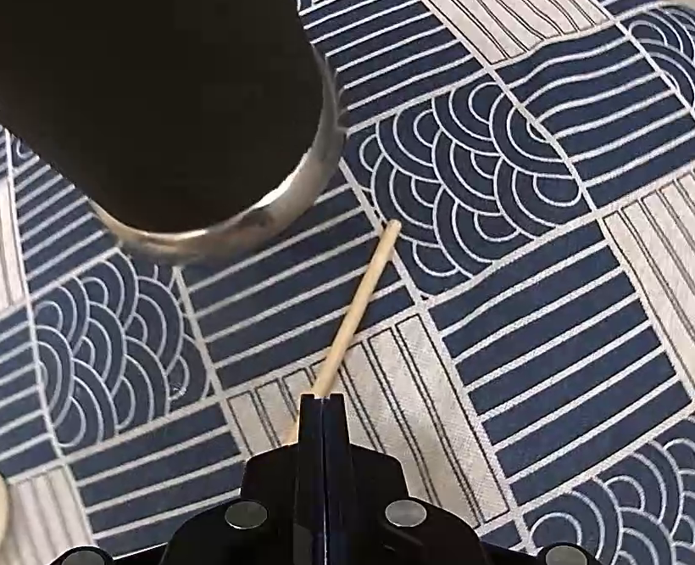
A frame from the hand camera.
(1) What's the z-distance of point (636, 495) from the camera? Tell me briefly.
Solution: In camera coordinates, point (636, 495) has a depth of 5.1 in.
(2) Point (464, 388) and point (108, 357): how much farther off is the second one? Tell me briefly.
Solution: Relative to the camera, point (108, 357) is deeper than point (464, 388) by 1.1 in.
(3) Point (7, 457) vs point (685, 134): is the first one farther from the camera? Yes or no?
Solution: Yes.
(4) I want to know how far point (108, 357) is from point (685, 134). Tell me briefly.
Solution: Going straight from point (108, 357) to point (685, 134) covers 8.7 in.
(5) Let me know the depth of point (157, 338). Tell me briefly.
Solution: From the lens, point (157, 338) is about 6.9 in away.
